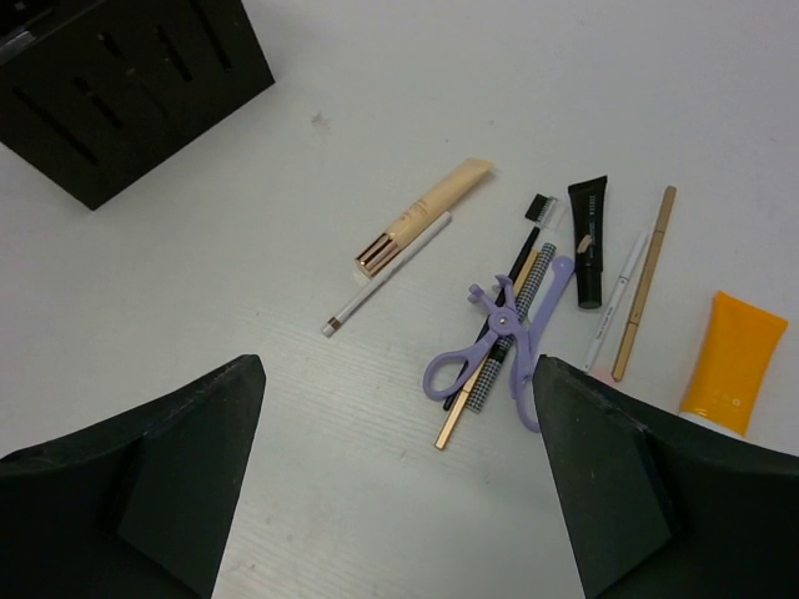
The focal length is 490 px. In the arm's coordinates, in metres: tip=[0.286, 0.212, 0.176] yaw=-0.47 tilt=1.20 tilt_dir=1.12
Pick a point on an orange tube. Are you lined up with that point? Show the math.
Orange tube: pixel (744, 333)
Where the gripper would land if lowered vertically: (420, 424)
Gap right in the picture ≈ 0.206 m
Gap up in the picture ≈ 0.051 m
Picture right, in the arm's axes = (cos(yaw), sin(yaw)) = (cos(-0.47), sin(-0.47)) = (0.892, -0.453)
Picture up, in the arm's axes = (-sin(yaw), cos(yaw)) = (0.453, 0.892)
Move = gap right × picture right + gap up × picture up = 0.206 × (0.892, -0.453) + 0.051 × (0.453, 0.892) = (0.207, -0.048) m
Target = tip + move = (0.286, 0.212) + (0.207, -0.048) = (0.493, 0.164) m
Distance to move = √(0.207² + (-0.048)²) = 0.212 m
Lined up (within 0.02 m)? 0.212 ≥ 0.02, so no
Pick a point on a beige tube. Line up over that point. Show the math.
Beige tube: pixel (465, 177)
Where the gripper would land if lowered vertically: (420, 424)
Gap right in the picture ≈ 0.037 m
Gap up in the picture ≈ 0.175 m
Picture right, in the arm's axes = (cos(yaw), sin(yaw)) = (cos(-0.47), sin(-0.47)) = (0.892, -0.453)
Picture up, in the arm's axes = (-sin(yaw), cos(yaw)) = (0.453, 0.892)
Move = gap right × picture right + gap up × picture up = 0.037 × (0.892, -0.453) + 0.175 × (0.453, 0.892) = (0.112, 0.139) m
Target = tip + move = (0.286, 0.212) + (0.112, 0.139) = (0.398, 0.351) m
Distance to move = √(0.112² + 0.139²) = 0.179 m
Already lined up (within 0.02 m)? 0.179 ≥ 0.02, so no
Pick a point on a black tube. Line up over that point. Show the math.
Black tube: pixel (587, 196)
Where the gripper would land if lowered vertically: (420, 424)
Gap right in the picture ≈ 0.122 m
Gap up in the picture ≈ 0.154 m
Picture right, in the arm's axes = (cos(yaw), sin(yaw)) = (cos(-0.47), sin(-0.47)) = (0.892, -0.453)
Picture up, in the arm's axes = (-sin(yaw), cos(yaw)) = (0.453, 0.892)
Move = gap right × picture right + gap up × picture up = 0.122 × (0.892, -0.453) + 0.154 × (0.453, 0.892) = (0.179, 0.082) m
Target = tip + move = (0.286, 0.212) + (0.179, 0.082) = (0.465, 0.294) m
Distance to move = √(0.179² + 0.082²) = 0.197 m
Already lined up (within 0.02 m)? 0.197 ≥ 0.02, so no
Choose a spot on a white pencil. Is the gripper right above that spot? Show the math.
White pencil: pixel (445, 219)
Where the gripper would land if lowered vertically: (420, 424)
Gap right in the picture ≈ 0.021 m
Gap up in the picture ≈ 0.145 m
Picture right, in the arm's axes = (cos(yaw), sin(yaw)) = (cos(-0.47), sin(-0.47)) = (0.892, -0.453)
Picture up, in the arm's axes = (-sin(yaw), cos(yaw)) = (0.453, 0.892)
Move = gap right × picture right + gap up × picture up = 0.021 × (0.892, -0.453) + 0.145 × (0.453, 0.892) = (0.084, 0.120) m
Target = tip + move = (0.286, 0.212) + (0.084, 0.120) = (0.370, 0.332) m
Distance to move = √(0.084² + 0.120²) = 0.146 m
Lined up (within 0.02 m)? 0.146 ≥ 0.02, so no
